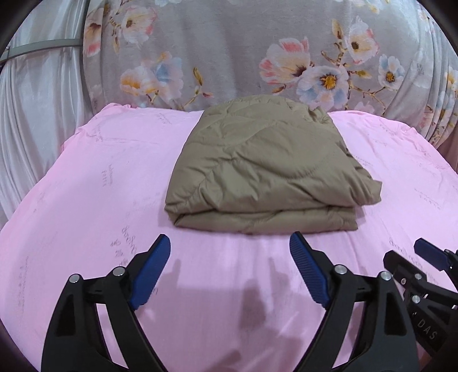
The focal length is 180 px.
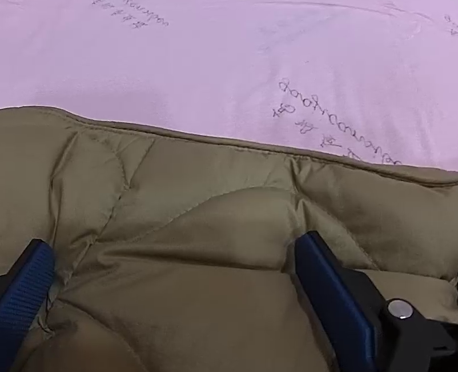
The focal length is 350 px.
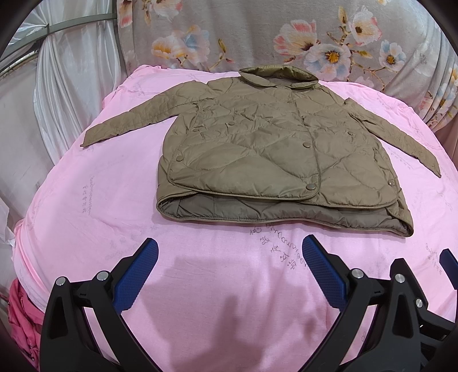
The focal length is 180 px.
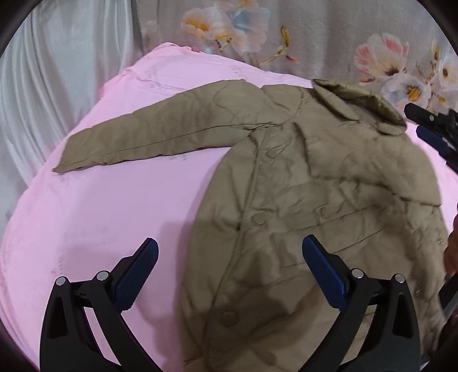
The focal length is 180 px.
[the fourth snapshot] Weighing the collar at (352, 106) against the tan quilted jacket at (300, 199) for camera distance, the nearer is the tan quilted jacket.
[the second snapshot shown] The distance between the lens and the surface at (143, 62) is 23.1 cm.
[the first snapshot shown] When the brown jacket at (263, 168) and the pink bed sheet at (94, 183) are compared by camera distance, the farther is the pink bed sheet.
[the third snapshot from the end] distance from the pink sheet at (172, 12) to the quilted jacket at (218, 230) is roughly 22.6 cm
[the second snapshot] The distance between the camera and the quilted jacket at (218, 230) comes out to 11.3 cm.
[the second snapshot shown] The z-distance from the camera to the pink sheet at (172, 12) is 26.8 cm.
